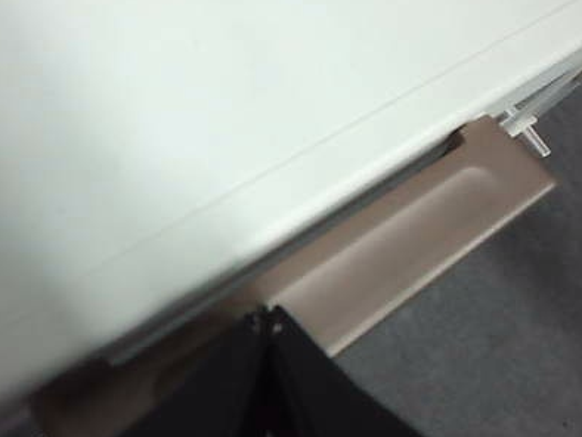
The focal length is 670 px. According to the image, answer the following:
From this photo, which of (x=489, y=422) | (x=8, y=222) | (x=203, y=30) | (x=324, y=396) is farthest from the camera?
(x=489, y=422)

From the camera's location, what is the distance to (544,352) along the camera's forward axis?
0.386 meters

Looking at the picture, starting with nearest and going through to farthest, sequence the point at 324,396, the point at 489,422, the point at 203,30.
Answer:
the point at 324,396 → the point at 203,30 → the point at 489,422

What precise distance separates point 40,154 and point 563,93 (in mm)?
246

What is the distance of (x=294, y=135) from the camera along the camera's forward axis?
150 mm

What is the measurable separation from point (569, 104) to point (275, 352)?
0.425m

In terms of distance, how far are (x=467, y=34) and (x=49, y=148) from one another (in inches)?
4.32

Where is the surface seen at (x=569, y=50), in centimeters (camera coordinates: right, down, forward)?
(7.7, -4.6, 18.8)

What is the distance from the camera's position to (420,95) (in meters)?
0.165

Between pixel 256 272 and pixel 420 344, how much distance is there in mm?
239

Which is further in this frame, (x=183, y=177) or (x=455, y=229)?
(x=455, y=229)

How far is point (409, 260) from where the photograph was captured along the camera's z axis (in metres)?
0.158

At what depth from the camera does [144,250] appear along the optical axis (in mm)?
130

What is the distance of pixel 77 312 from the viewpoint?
0.402 feet

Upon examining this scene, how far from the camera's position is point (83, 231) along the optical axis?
0.128 metres

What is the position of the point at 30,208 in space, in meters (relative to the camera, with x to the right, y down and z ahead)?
(-0.050, -0.002, 0.127)

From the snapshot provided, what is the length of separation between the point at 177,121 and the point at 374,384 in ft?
0.797

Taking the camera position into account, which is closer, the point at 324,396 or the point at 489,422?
the point at 324,396

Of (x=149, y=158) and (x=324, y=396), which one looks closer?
(x=324, y=396)

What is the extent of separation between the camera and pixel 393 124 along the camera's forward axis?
159mm

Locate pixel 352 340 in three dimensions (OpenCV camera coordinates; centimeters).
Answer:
(1.3, 2.6, 14.5)

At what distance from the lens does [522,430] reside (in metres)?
0.363

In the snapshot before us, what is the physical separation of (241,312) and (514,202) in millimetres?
78
